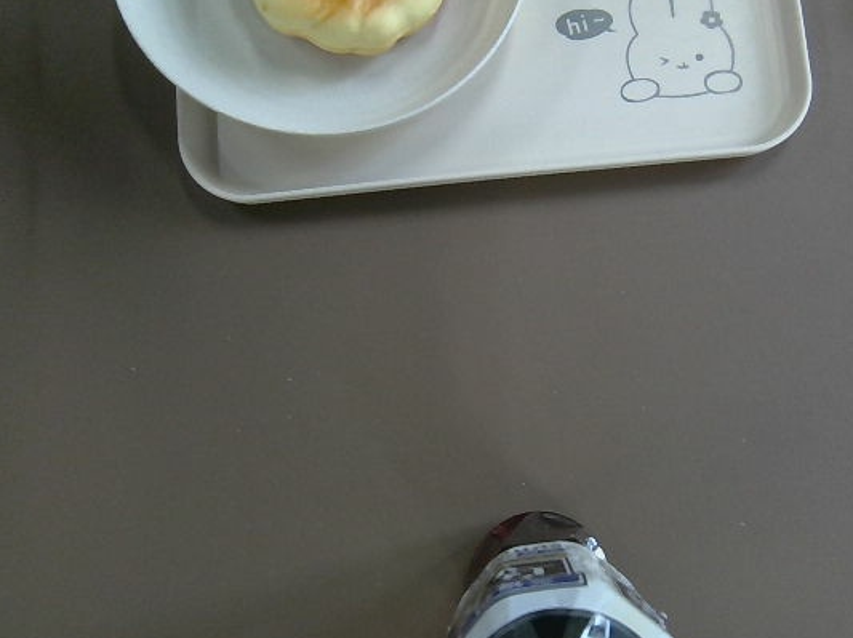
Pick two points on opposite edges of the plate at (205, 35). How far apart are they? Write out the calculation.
Physical size ≈ 15.4 cm
Opposite edges: (149, 59), (488, 59)
Size in the image = 488 − 149 = 339 px
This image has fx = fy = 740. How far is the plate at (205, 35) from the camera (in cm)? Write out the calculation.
Depth = focal length × physical size / size in the image = 740 × 15.4 / 339 = 33.6 cm
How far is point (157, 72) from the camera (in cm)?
37.6
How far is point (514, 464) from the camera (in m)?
0.351
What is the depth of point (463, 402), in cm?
35.4
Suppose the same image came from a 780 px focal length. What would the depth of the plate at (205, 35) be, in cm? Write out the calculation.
Depth = focal length × physical size / size in the image = 780 × 15.4 / 339 = 35.4 cm
